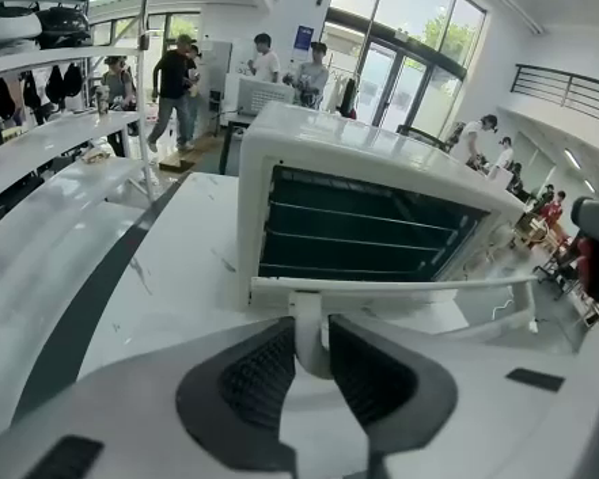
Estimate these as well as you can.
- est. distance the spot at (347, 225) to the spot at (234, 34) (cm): 488.6
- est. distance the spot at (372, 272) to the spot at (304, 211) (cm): 21.9
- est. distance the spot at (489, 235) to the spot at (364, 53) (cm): 499.0
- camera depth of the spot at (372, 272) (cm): 37.9
